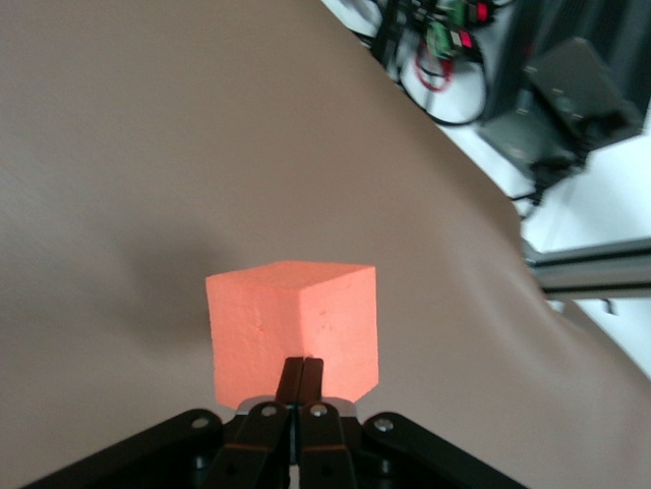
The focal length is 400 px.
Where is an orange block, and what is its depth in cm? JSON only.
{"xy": [290, 332], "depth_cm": 16.1}
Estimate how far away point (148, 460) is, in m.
0.095
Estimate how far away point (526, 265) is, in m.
0.411
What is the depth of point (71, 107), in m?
0.240
